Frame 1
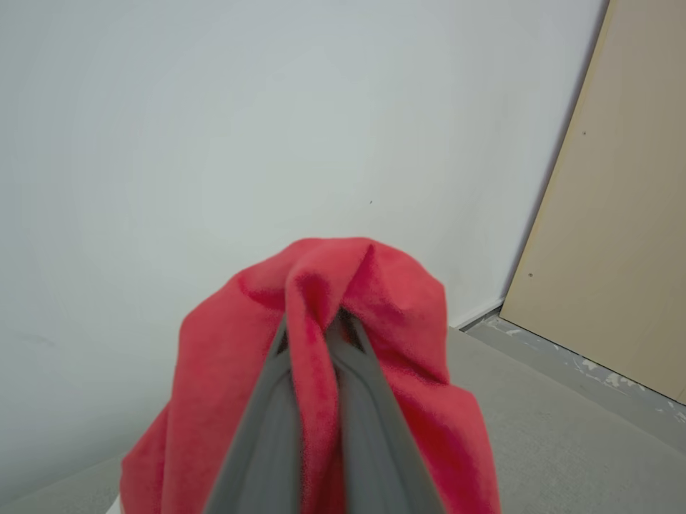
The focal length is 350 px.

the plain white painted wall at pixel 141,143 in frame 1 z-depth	35 centimetres
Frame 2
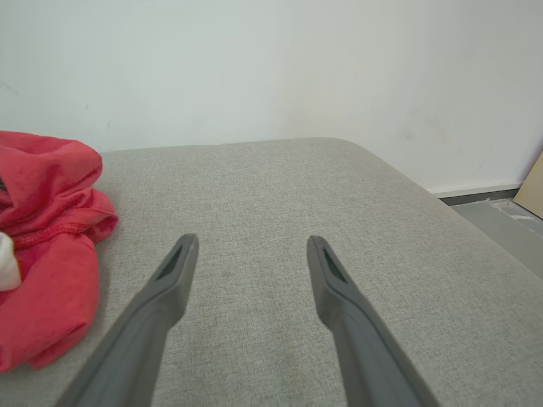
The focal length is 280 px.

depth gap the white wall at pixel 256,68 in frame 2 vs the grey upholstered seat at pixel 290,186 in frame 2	23 centimetres
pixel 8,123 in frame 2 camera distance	48 centimetres
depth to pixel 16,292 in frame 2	14 centimetres
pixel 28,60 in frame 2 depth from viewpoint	44 centimetres
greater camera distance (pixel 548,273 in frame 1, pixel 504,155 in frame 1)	pixel 548,273 in frame 1
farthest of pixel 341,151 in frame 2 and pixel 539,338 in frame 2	pixel 341,151 in frame 2
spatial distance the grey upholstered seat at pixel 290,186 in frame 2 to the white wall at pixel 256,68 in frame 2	35 centimetres
